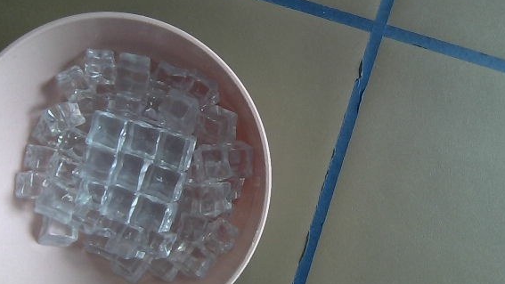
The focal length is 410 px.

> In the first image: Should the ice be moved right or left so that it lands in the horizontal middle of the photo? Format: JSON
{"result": "right"}
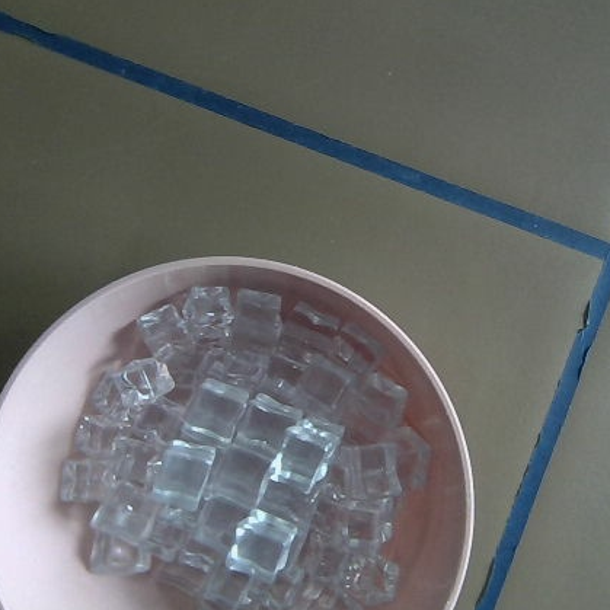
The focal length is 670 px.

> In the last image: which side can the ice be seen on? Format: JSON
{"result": "left"}
